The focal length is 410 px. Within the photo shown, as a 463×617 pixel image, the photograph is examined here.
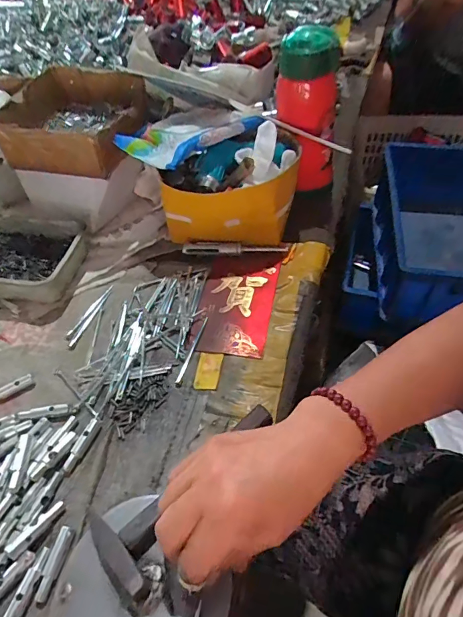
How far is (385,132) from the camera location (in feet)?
5.298

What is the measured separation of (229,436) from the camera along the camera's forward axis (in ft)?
1.022

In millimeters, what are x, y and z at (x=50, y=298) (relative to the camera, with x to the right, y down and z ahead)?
(-224, -12, 513)

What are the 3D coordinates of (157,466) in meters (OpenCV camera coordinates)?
(-0.066, 0.141, 0.370)

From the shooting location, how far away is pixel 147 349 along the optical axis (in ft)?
1.499

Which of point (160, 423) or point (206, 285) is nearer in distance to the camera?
point (160, 423)

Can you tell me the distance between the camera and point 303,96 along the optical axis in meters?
0.534

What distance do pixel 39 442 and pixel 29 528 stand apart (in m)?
0.076

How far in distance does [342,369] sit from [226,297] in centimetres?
54.0

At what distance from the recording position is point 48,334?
491 millimetres

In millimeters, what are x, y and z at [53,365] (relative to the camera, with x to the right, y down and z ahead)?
(-196, 63, 458)

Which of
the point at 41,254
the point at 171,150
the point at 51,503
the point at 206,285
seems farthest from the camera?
the point at 41,254

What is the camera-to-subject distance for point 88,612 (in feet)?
0.984

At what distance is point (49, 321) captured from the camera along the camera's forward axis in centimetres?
50.2

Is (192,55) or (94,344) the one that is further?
(192,55)

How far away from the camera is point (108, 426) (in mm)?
401

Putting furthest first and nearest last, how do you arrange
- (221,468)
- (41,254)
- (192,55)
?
(192,55) → (41,254) → (221,468)

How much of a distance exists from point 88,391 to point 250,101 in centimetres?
62.3

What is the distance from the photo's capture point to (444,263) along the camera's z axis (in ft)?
3.296

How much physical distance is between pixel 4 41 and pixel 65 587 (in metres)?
0.999

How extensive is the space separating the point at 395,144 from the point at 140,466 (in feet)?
3.019

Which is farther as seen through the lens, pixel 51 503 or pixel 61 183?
pixel 61 183

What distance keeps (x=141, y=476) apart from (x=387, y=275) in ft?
1.999
